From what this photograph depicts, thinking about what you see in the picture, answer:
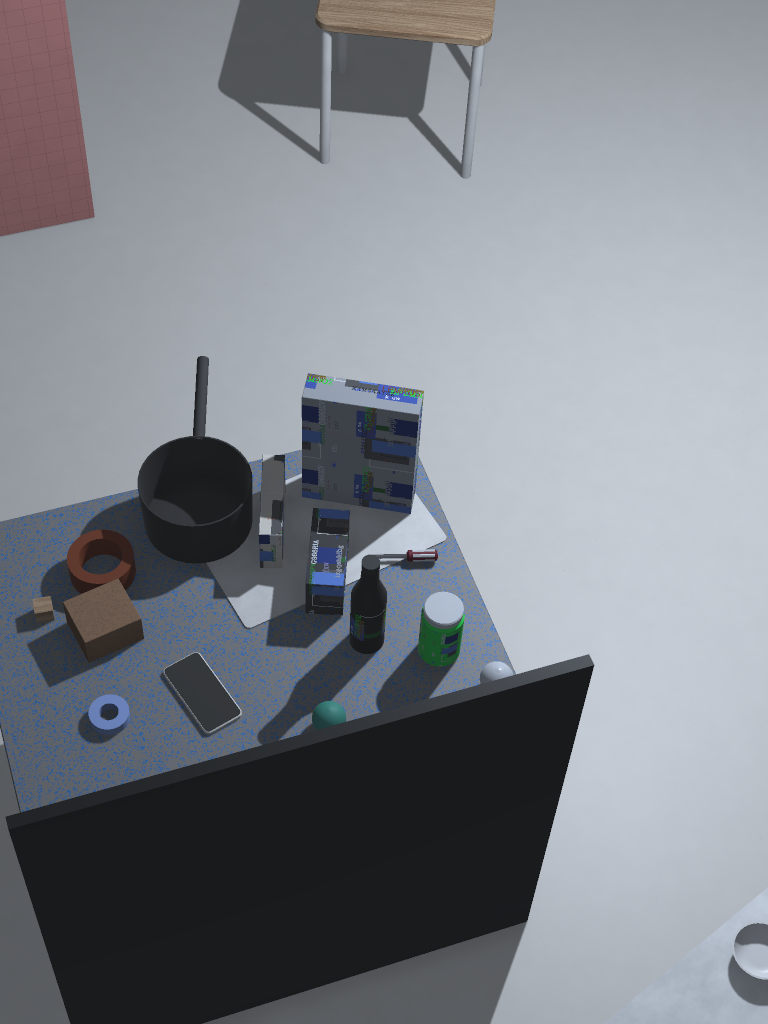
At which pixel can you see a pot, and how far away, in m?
(196, 491), 3.045 m

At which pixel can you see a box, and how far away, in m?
(327, 561), 2.856 m

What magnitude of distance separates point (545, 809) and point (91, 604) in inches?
33.09

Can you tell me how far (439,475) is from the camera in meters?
3.869

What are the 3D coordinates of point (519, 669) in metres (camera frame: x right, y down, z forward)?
(0.288, 0.335, 3.563)

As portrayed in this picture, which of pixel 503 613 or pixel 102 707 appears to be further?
pixel 503 613

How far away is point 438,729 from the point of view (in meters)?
2.469

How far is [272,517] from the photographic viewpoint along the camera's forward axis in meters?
2.897

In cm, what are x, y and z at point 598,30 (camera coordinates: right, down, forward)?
(62.5, -140.2, 487.7)

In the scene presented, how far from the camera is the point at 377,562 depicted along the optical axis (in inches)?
105.95

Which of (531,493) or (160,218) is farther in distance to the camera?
(160,218)

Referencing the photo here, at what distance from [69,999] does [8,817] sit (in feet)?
2.108

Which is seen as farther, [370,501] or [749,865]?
[749,865]

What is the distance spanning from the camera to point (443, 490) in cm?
384.4

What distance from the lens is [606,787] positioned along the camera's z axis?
11.164 feet

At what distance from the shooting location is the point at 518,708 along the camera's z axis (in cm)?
250.1

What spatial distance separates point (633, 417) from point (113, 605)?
162.2 cm

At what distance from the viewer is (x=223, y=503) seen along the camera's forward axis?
303.1 cm

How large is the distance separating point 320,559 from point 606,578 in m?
1.047
